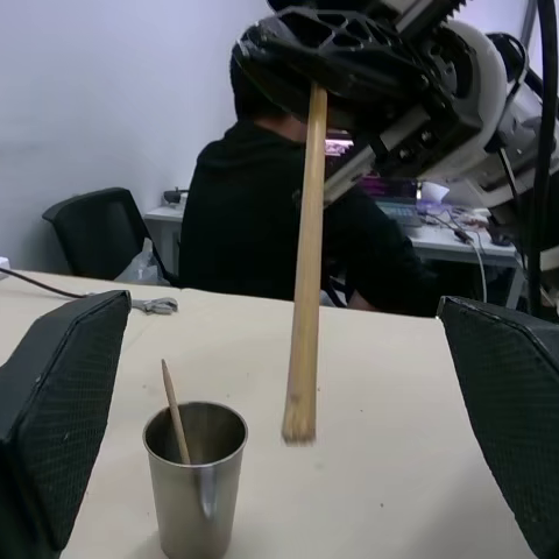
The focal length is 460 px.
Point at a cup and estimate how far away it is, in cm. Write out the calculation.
Pixel: (195, 478)
Edges: (151, 480), (238, 480)
Size in pixels = 238 - 151 = 87 px
True size ~ 5.2 cm
Distance = focal length * true size / size in pixels = 460 * 5.2 / 87 = 27.5 cm
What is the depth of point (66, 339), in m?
0.07
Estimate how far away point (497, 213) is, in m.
0.27
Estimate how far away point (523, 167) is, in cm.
24.1
